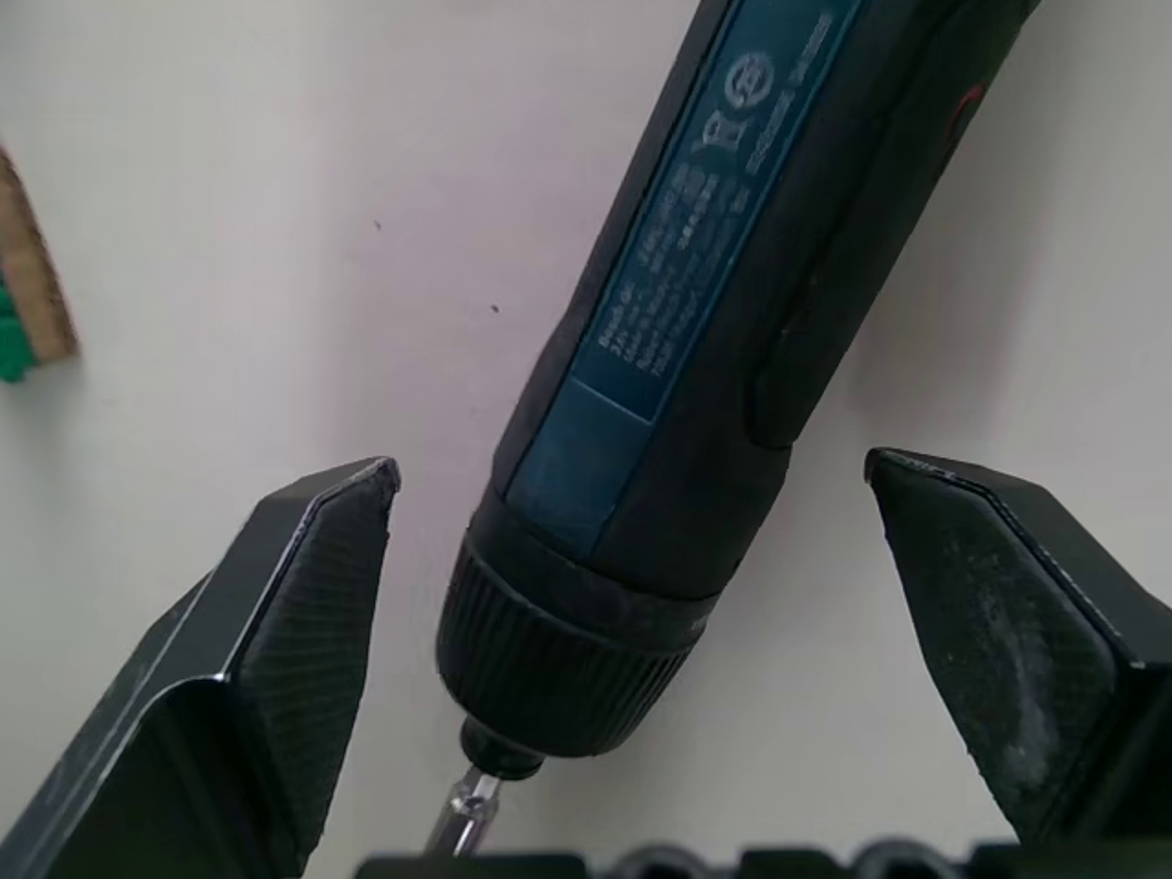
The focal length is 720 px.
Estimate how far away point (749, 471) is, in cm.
9.2
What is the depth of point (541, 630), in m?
0.099
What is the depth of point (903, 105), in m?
0.079
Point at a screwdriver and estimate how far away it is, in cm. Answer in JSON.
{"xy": [803, 132], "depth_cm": 7.9}
